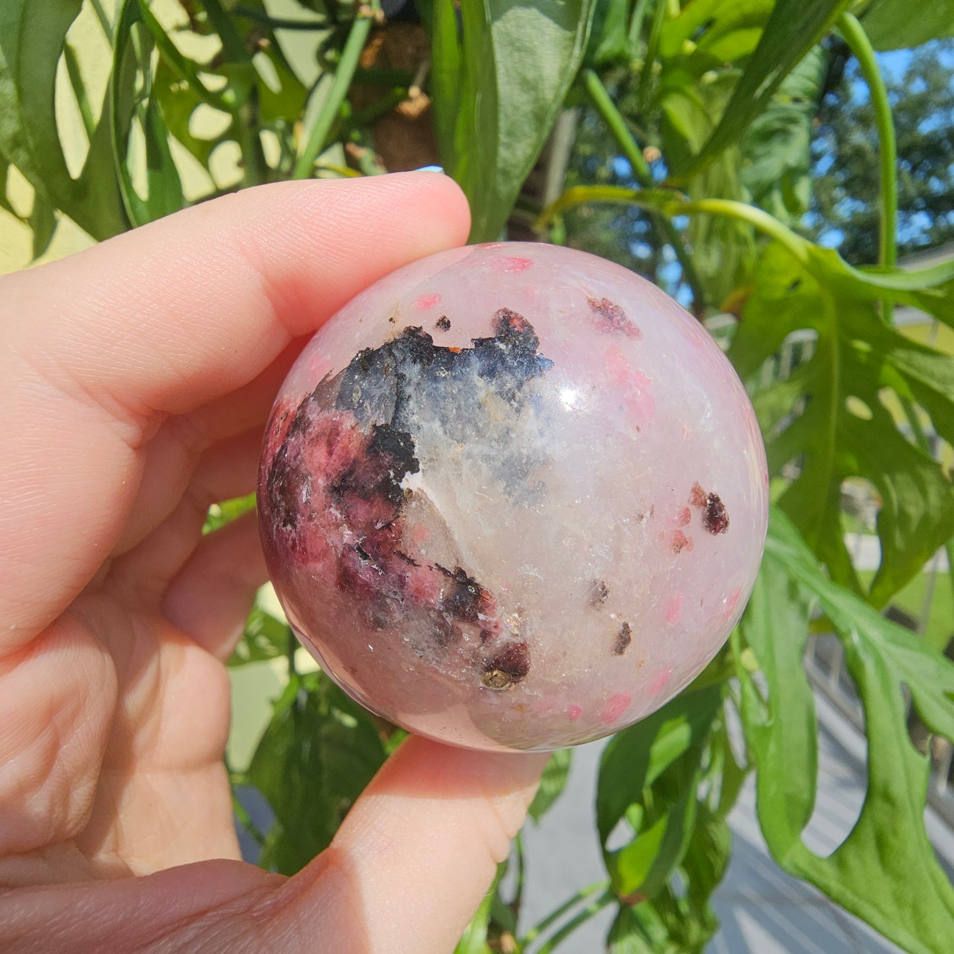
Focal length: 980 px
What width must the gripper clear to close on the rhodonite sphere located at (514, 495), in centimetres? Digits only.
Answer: 6.6
